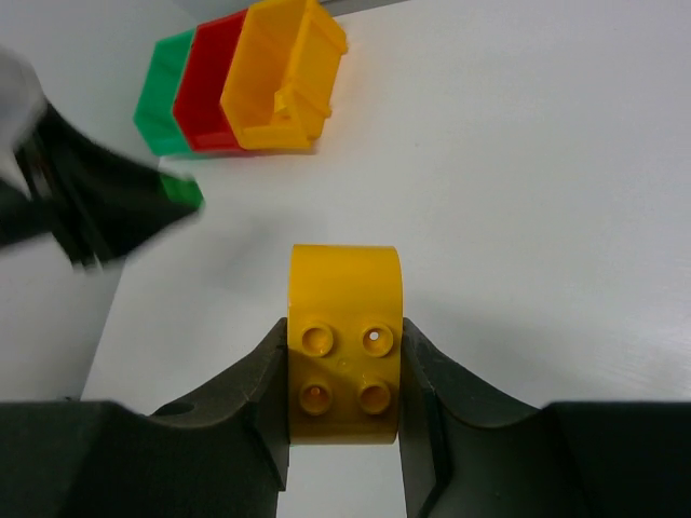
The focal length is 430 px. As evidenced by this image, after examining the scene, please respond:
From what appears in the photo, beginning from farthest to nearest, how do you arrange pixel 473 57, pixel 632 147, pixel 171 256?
pixel 171 256
pixel 473 57
pixel 632 147

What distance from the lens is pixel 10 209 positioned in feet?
0.841

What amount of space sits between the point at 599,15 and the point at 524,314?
0.876 ft

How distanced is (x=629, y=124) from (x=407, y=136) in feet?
0.668

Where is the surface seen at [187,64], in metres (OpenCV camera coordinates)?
(-0.237, -0.287, 0.611)

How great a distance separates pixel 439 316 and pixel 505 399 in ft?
1.027

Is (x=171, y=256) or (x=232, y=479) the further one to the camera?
(x=171, y=256)

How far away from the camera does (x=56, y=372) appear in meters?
0.772

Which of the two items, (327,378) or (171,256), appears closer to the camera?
(327,378)

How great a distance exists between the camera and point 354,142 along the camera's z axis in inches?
19.53

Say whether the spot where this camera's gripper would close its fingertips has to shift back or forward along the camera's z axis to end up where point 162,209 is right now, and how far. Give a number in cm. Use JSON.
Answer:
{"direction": "forward", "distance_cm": 18.3}

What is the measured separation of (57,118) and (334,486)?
382 mm

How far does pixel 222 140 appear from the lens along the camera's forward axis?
589mm

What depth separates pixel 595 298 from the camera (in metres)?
0.317

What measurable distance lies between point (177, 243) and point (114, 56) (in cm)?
36.3

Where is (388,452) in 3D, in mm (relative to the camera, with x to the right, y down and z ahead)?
(34, 173, 383)

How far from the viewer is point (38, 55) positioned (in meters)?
0.654

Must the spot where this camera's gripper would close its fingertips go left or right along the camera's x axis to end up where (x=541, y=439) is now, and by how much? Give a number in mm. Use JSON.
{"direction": "right", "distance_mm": 20}

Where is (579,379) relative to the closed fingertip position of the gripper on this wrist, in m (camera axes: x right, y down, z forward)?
(0.171, 0.064, 0.162)

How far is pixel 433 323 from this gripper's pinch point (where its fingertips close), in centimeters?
25.4

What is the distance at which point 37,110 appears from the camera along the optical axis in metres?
0.229

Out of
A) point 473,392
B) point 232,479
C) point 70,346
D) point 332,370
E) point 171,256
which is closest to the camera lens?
point 232,479

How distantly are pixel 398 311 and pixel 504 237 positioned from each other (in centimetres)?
27.9

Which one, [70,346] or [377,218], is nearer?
[377,218]

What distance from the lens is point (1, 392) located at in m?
0.715

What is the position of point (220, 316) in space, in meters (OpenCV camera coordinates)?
(-0.173, 0.073, 0.563)

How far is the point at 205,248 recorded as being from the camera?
61.9 centimetres
